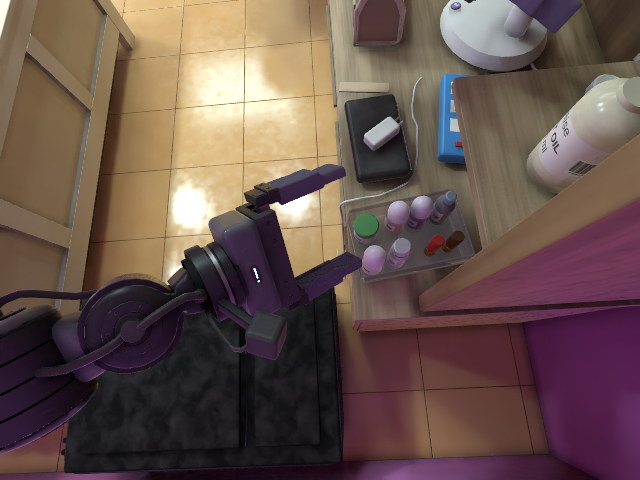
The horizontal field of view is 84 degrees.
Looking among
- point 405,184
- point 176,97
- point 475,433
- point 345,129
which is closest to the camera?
point 405,184

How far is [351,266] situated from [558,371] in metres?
1.02

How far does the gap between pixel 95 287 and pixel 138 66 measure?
106.7cm

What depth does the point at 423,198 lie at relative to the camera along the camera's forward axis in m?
0.61

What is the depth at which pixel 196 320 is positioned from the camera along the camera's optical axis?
38.79 inches

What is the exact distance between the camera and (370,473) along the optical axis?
104.9cm

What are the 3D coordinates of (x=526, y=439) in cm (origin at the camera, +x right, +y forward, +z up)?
(66.5, 115.1, -64.2)

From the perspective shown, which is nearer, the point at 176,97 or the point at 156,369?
the point at 156,369

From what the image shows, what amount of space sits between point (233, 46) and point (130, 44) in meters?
0.50

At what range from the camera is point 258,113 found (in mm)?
1589

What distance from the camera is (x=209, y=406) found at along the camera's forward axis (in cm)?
92.8

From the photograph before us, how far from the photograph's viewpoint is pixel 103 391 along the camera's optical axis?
0.96 m

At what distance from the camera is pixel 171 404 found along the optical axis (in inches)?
36.85

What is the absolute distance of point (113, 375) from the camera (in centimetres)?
96.5

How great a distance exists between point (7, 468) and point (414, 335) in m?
1.49

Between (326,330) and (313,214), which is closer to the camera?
(326,330)

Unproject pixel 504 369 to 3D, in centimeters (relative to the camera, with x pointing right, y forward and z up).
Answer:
(62.7, 121.5, -44.0)

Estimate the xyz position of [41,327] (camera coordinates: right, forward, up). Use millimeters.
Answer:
(-191, 245, -60)

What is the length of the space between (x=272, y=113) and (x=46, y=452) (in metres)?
1.53

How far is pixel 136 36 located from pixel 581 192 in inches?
84.12

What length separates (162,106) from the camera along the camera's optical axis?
1639mm

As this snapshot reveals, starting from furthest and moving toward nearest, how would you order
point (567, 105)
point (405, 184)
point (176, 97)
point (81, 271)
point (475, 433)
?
point (176, 97) > point (81, 271) > point (475, 433) > point (405, 184) > point (567, 105)

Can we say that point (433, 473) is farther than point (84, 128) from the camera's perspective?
No
